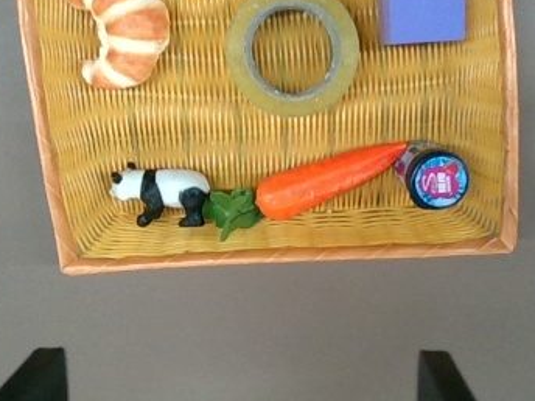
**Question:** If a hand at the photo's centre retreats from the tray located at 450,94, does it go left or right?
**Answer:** Left

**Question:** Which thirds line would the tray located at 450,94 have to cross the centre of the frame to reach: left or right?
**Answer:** Left

